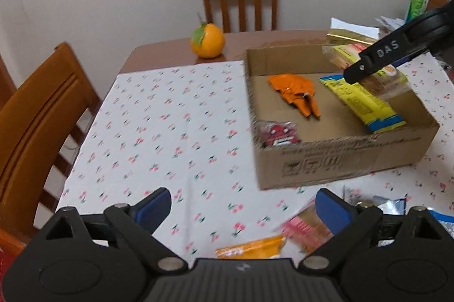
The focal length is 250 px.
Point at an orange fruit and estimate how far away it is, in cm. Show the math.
Pixel: (208, 40)
Opposite edges: (196, 53), (220, 29)
Span in pixels = sqrt((220 - 196)^2 + (53 - 29)^2) = 34 px
Physical span: about 7.6 cm
Depth = focal length * physical span / span in pixels = 250 * 7.6 / 34 = 55.9 cm
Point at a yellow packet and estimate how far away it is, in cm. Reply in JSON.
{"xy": [263, 248], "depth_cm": 22.2}
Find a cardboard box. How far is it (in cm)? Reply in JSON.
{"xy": [337, 148], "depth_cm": 25.4}
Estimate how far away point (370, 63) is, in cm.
16.4
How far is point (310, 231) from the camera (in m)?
0.226
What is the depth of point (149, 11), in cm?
115.1
